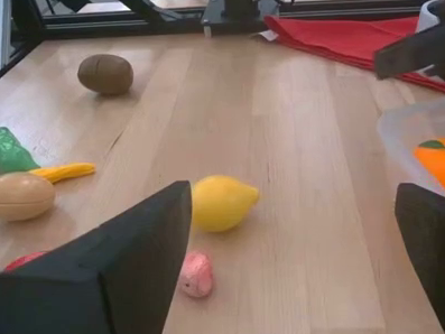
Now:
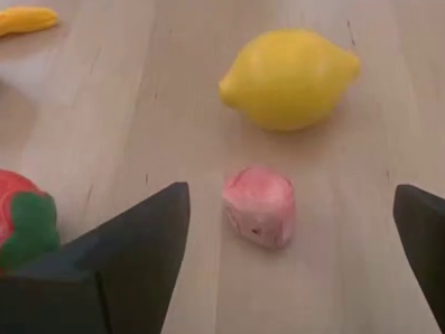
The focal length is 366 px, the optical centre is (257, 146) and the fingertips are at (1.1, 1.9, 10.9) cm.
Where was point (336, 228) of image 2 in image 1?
[239, 287]
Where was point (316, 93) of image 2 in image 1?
[232, 210]
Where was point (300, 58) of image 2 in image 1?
[224, 191]
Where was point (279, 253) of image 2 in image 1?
[202, 301]
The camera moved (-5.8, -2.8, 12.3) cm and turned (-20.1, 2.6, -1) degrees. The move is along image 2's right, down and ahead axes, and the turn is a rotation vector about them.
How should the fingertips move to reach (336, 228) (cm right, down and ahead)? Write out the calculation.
In image 1: (239, 287)
Lens distortion: small
Without the rotation = (239, 287) rotated by (20.1, -2.6, 1) degrees = (223, 152)
Disparity in x = 223 - 336 = -113 px
Pixels from centre = 223 - 257 = -34 px
Depth = (focal length × move right - pixels from centre × move ahead) / disparity = (366 × (-5.8) - (-34) × 12.3) / (-113) = (-2122.8 - (-418.2)) / (-113) = -1704.6 / (-113) = 15.1 cm
Right of the camera = (x - centre x) × depth / focal length = (336 - 257) × 15.1 / 366 = 3.3 cm
Down from the camera = (y - centre y) × depth / focal length = (228 - 146) × 15.1 / 366 = 3.4 cm
Offset = (right, down, depth) - fingertips = (3.3, 3.4, 15.1) - (1.1, 1.9, 10.9) = (2.2, 1.5, 4.2) cm
Is that point where the fingertips would close? no
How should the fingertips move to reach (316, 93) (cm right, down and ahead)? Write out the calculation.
In image 1: (232, 210)
Lens distortion: small
Without the rotation = (232, 210) rotated by (20.1, -2.6, 1) degrees = (215, 80)
Disparity in x = 215 - 316 = -101 px
Pixels from centre = 215 - 257 = -42 px
Depth = (focal length × move right - pixels from centre × move ahead) / disparity = (366 × (-5.8) - (-42) × 12.3) / (-101) = (-2122.8 - (-516.6)) / (-101) = -1606.2 / (-101) = 15.9 cm
Right of the camera = (x - centre x) × depth / focal length = (316 - 257) × 15.9 / 366 = 2.6 cm
Down from the camera = (y - centre y) × depth / focal length = (93 - 146) × 15.9 / 366 = -2.3 cm
Offset = (right, down, depth) - fingertips = (2.6, -2.3, 15.9) - (1.1, 1.9, 10.9) = (1.5, -4.2, 5.0) cm
Is that point where the fingertips would close? no
